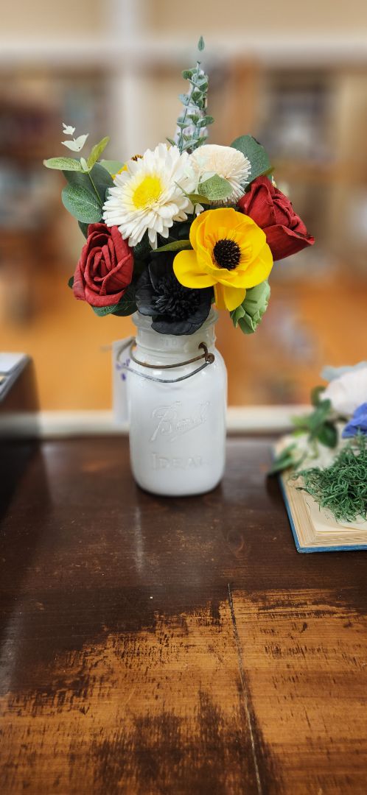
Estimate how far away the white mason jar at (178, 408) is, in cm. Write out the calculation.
Edge pixels: (148, 318), (156, 495)
True span ≈ 24.6 cm
Span in the image = sqrt((156 - 148)^2 + (495 - 318)^2) = 177 px
Focal length ≈ 530 px
Distance = focal length * true span / span in the image = 530 * 24.6 / 177 = 73.7 cm
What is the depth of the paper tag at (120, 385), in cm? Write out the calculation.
Edge pixels: (123, 339), (116, 423)
True span ≈ 13.2 cm
Span in the image = sqrt((123 - 116)^2 + (423 - 339)^2) = 84 px
Distance = focal length * true span / span in the image = 530 * 13.2 / 84 = 83.3 cm
